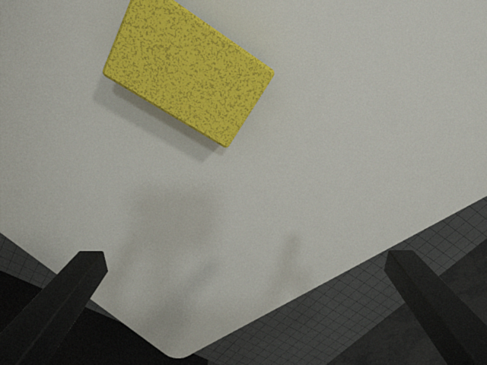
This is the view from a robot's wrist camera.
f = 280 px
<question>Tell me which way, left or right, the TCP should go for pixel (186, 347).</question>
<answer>Left, judging by the image.</answer>
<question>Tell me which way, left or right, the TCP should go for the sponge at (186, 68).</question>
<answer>Left, judging by the image.</answer>
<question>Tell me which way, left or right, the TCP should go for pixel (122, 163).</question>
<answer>Left, judging by the image.</answer>
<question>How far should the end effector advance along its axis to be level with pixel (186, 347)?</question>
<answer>About 13.1 centimeters, forward only.</answer>
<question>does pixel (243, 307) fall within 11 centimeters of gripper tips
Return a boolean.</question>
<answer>False</answer>
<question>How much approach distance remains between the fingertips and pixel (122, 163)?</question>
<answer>Pixel (122, 163) is 12.2 centimeters ahead.</answer>
